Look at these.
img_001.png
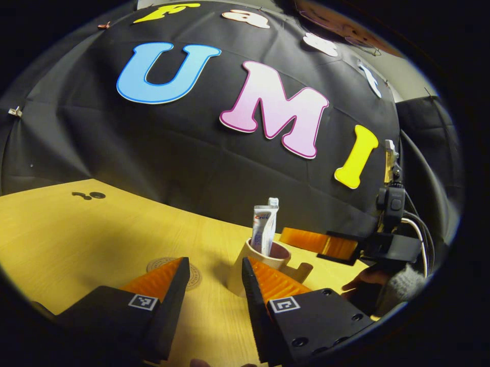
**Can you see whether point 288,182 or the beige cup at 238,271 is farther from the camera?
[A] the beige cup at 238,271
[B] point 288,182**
[B]

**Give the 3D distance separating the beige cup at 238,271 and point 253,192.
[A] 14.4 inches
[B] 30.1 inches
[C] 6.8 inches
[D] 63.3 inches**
[A]

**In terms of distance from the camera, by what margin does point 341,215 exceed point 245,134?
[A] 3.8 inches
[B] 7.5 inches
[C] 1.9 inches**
[B]

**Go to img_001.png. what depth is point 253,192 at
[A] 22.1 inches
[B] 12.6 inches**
[A]

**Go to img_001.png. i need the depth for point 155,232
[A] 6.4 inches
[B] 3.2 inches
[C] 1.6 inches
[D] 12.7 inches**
[D]

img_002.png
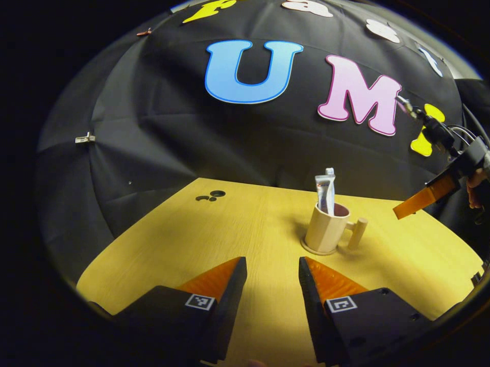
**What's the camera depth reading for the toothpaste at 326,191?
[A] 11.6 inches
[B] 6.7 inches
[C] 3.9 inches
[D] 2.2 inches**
[A]

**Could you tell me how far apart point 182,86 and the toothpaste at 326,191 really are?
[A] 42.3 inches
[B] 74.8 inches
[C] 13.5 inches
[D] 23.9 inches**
[D]

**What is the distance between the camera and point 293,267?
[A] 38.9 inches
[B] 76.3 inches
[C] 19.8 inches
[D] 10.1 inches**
[D]

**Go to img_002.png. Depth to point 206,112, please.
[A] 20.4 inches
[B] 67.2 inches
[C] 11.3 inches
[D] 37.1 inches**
[A]

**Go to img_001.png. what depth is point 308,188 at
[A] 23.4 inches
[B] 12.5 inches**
[A]

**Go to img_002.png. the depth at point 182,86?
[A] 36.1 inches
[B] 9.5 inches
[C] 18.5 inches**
[C]

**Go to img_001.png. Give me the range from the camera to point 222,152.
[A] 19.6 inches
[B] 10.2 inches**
[A]

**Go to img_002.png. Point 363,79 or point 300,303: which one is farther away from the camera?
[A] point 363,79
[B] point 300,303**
[A]

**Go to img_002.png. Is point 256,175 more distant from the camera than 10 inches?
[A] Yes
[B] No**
[A]

